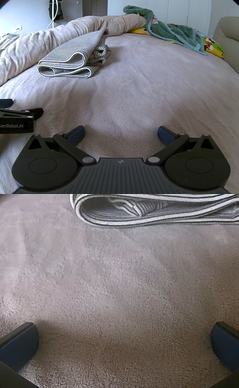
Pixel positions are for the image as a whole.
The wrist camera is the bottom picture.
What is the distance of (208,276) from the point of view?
17.7 centimetres

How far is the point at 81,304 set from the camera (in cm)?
16.3

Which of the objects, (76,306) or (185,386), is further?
(76,306)

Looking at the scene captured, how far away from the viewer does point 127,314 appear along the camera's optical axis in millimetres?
156

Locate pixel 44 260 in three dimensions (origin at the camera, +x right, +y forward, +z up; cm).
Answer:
(-5.6, 19.4, 2.2)

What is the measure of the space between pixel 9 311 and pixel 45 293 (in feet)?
0.087

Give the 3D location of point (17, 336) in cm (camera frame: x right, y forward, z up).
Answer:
(-4.6, 11.8, -2.1)

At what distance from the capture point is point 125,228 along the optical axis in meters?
0.221

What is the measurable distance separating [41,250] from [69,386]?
0.115 m

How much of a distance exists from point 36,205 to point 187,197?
15.2 centimetres

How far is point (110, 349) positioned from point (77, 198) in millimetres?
125

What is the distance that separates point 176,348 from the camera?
0.456ft

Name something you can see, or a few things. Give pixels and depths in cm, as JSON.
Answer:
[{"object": "bed", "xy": [123, 283], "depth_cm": 17.5}]

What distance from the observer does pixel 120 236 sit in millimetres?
213

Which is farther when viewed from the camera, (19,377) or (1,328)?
(1,328)

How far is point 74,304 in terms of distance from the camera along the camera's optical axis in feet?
0.534

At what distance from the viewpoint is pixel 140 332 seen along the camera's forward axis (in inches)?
5.80

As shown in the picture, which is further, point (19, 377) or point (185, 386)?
point (185, 386)
